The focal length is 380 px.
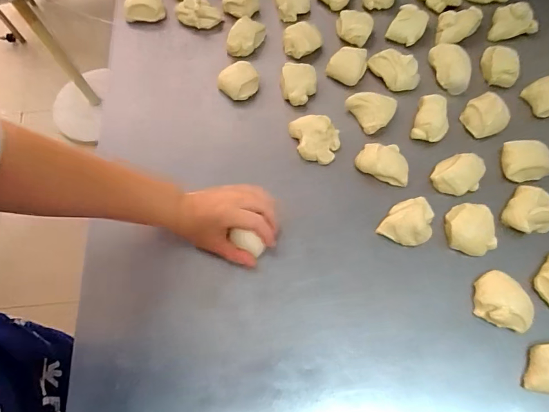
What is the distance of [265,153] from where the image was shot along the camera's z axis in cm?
57.5

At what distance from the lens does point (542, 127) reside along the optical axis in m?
0.564

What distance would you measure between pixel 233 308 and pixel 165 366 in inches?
4.11

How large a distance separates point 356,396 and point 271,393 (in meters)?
0.097

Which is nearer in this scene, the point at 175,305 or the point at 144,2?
the point at 175,305

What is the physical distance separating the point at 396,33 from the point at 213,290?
496mm

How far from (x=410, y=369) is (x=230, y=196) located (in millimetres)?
294

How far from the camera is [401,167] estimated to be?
52.5 cm

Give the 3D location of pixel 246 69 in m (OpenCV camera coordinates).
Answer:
(-0.044, -0.212, 0.594)

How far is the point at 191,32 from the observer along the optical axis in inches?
26.93

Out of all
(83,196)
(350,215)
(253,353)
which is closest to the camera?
(83,196)

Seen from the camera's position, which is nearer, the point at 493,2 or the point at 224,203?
the point at 224,203

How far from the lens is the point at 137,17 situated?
674mm

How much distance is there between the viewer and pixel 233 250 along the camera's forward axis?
1.590 ft

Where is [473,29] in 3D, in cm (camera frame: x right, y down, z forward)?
(32.8, -29.0, 62.3)

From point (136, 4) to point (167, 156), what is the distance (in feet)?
0.981

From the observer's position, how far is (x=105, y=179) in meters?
0.422

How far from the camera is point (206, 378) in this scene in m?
0.452

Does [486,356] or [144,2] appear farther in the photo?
[144,2]

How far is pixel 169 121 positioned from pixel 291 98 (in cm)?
19.5

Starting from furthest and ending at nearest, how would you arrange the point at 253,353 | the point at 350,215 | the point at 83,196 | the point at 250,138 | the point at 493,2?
the point at 493,2, the point at 250,138, the point at 350,215, the point at 253,353, the point at 83,196

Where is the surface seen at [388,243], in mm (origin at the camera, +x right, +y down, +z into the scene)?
(150, 50, 504)

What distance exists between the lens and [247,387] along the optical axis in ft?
1.463
